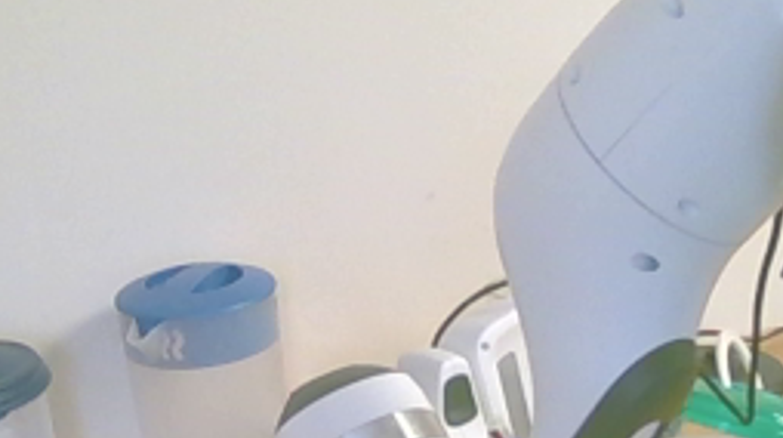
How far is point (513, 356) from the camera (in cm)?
79.9
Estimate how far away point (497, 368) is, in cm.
79.7
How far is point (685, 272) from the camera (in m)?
0.51
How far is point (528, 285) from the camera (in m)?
0.53
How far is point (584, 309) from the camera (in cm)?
51.6
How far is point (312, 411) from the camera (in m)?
0.67
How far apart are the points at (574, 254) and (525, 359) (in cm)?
6.2
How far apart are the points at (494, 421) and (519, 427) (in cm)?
3.2
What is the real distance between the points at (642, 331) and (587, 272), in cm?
3.7
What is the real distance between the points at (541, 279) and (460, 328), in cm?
28.7
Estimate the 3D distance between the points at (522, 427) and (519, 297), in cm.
28.7
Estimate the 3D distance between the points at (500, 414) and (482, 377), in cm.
3.1
